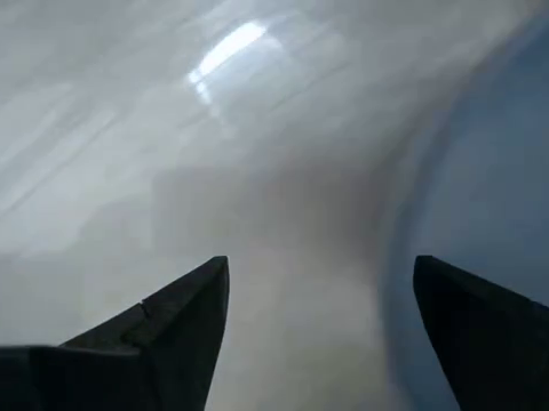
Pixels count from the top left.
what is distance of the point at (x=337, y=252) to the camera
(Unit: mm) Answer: 159 millimetres.
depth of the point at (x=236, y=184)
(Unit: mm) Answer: 152 millimetres.
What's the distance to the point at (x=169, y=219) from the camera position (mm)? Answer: 155 millimetres.
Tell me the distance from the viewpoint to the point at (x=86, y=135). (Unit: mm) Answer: 148 millimetres.
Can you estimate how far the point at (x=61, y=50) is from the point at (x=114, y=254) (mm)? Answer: 81 millimetres.
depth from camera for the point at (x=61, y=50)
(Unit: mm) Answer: 142 millimetres.
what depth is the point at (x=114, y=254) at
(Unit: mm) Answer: 157 millimetres.
